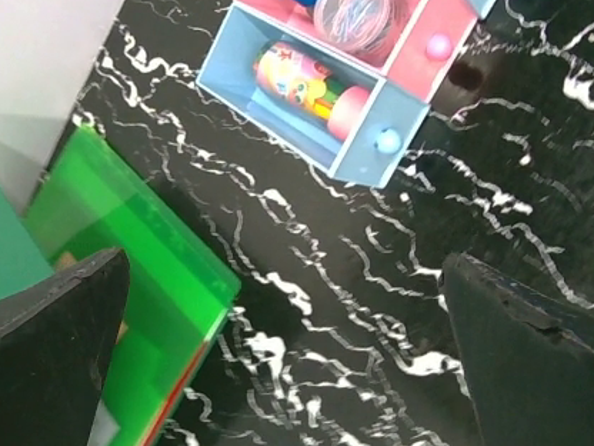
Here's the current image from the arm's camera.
Q: dist pixel (267, 295) to the bins at (390, 13)? [cm]
A: about 25.0 cm
Q: pixel (162, 343) vs pixel (290, 83), which is further away
A: pixel (162, 343)
Q: In terms of depth, which comes first from the camera: pixel (130, 386) or the bins at (390, 13)?
A: the bins at (390, 13)
Q: Measure how far pixel (162, 343) and pixel (72, 342) are from each other. [cm]
A: about 44.5 cm
Q: Estimate how far from the lens pixel (160, 135) is. [cm]
A: about 58.7 cm
Q: How far does the camera sit from pixel (267, 295)? [cm]
A: about 48.6 cm
